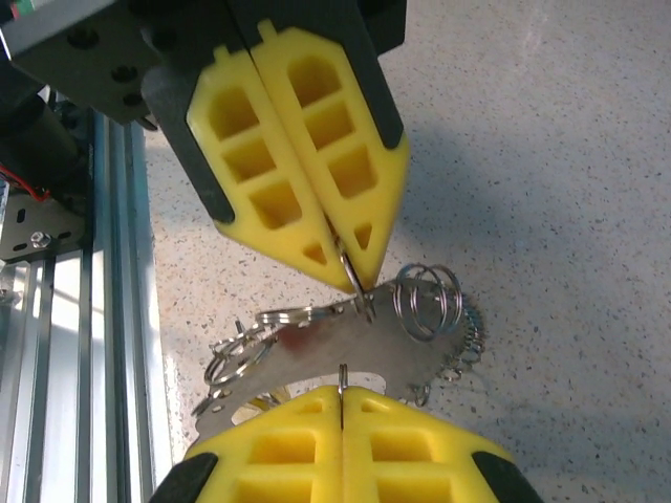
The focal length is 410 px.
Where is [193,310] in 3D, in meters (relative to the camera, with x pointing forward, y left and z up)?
(0.302, 0.106, -0.041)

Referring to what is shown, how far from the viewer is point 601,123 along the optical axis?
1.287 feet

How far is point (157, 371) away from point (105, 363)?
0.129ft

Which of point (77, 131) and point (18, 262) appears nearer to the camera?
point (18, 262)

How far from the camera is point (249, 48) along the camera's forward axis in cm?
9.1

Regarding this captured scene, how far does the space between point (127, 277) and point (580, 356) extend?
33.8 centimetres

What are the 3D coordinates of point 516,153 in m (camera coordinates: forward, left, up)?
(0.375, -0.165, 0.094)

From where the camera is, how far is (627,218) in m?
0.331

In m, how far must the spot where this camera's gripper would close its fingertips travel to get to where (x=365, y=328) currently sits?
0.024

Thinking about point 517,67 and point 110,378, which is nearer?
point 110,378

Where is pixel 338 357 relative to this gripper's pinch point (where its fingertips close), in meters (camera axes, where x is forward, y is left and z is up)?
(0.020, 0.001, 0.006)

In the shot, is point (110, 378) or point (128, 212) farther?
point (128, 212)

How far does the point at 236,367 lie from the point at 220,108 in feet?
0.218

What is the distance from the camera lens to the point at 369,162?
0.324 ft

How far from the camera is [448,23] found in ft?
1.630

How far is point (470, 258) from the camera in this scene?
317 mm

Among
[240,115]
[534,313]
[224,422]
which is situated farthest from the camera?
[534,313]

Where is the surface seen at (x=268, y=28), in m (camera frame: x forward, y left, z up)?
(0.090, 0.015, 0.050)

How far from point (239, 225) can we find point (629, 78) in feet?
1.637

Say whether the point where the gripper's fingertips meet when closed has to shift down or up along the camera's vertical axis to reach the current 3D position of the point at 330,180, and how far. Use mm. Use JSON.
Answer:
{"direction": "up", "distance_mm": 52}

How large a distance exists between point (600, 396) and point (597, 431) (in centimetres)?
2.2

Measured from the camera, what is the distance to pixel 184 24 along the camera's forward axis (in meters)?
0.093

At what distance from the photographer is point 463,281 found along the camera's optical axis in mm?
307

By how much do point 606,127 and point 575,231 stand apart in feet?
0.451

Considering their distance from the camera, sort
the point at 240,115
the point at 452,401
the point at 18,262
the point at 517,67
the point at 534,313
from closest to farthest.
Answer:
the point at 240,115
the point at 452,401
the point at 534,313
the point at 18,262
the point at 517,67

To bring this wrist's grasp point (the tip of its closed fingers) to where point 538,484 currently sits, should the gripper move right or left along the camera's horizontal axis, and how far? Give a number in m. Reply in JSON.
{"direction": "right", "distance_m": 0.115}

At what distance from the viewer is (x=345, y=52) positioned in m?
0.091
